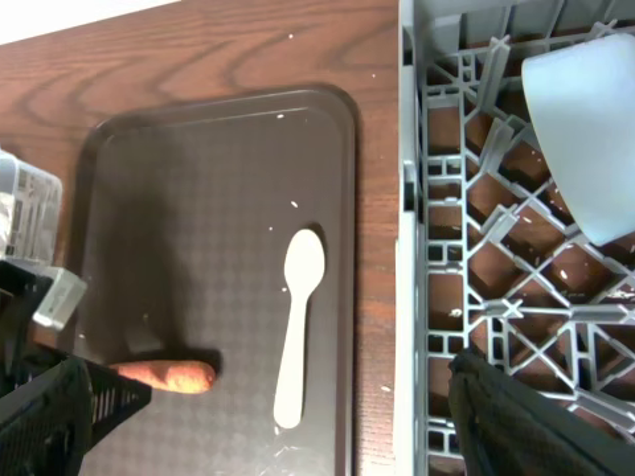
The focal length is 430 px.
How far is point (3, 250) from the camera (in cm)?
40.7
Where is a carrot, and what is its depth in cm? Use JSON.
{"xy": [173, 376], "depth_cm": 36.7}
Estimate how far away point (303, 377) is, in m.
0.35
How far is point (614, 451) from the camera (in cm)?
5.8
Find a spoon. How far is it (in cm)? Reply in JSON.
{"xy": [306, 251], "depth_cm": 36.2}
